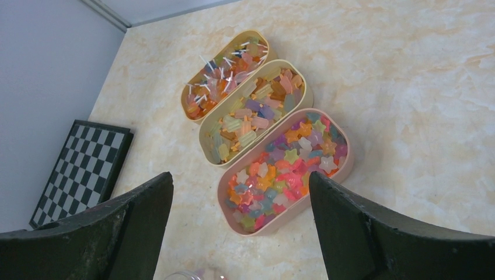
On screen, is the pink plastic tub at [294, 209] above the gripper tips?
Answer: no
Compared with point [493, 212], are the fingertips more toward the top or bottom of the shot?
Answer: top
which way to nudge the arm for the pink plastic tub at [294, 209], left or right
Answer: right
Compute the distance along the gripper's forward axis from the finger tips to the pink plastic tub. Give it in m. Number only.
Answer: 0.055
